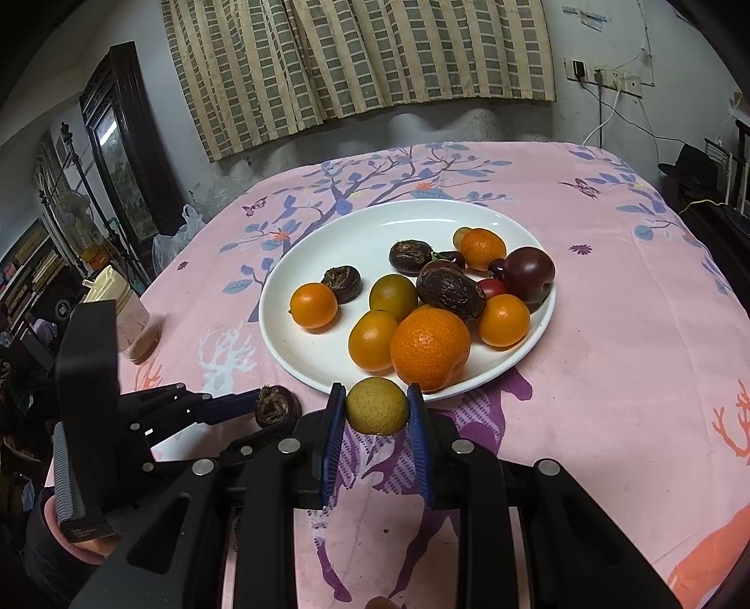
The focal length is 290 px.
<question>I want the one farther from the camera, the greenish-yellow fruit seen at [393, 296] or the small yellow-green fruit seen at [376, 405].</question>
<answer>the greenish-yellow fruit</answer>
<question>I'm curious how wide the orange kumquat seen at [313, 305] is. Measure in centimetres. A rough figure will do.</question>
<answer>about 4 centimetres</answer>
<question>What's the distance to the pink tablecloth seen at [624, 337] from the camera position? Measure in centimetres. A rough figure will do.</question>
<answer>about 16 centimetres</answer>
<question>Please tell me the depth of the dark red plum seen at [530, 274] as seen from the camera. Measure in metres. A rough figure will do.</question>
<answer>about 0.18 metres</answer>
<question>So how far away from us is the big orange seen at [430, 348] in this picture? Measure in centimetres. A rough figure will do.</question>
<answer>about 14 centimetres</answer>
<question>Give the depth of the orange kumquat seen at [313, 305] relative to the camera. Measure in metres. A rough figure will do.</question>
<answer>about 0.22 metres</answer>
